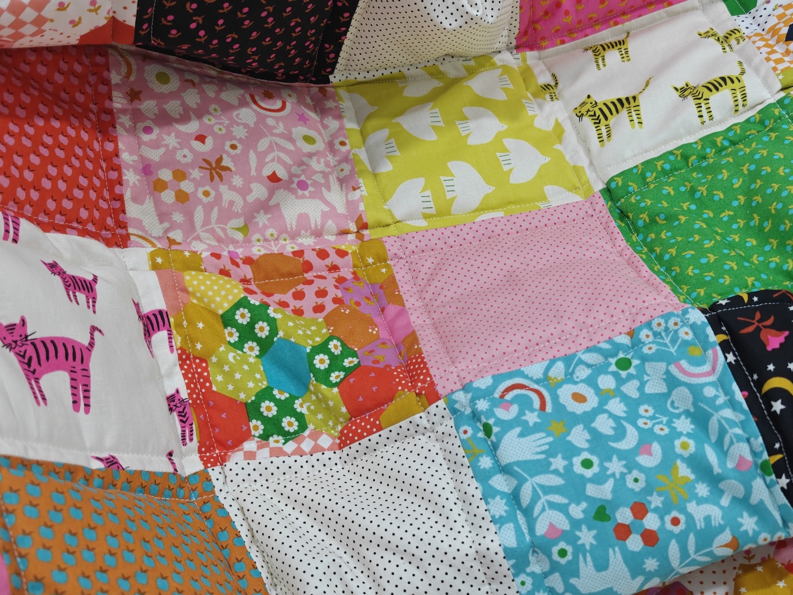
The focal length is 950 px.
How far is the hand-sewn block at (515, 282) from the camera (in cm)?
51.5
